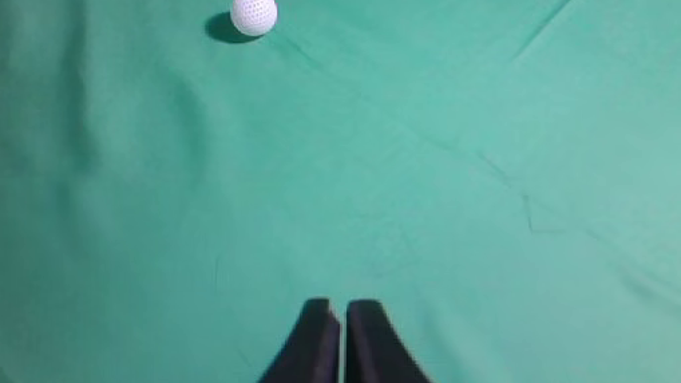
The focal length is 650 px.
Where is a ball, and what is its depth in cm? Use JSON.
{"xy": [254, 7], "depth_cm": 55.5}
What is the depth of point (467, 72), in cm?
54.0
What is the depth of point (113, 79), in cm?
56.6
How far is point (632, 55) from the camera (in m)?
0.532
